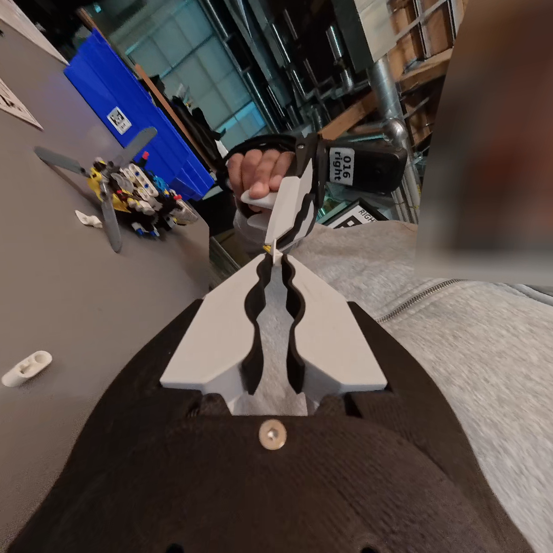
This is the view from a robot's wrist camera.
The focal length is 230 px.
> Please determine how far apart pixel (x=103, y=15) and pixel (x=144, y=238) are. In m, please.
6.797 metres
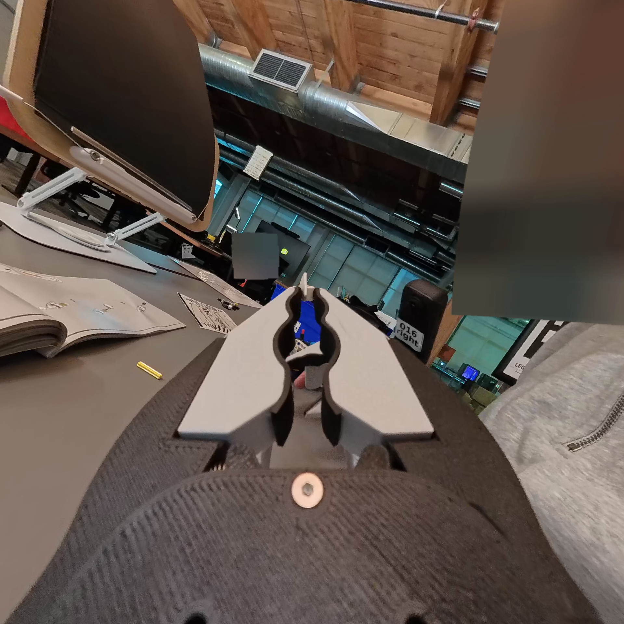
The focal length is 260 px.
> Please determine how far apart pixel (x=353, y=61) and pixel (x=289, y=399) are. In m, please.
4.154 metres
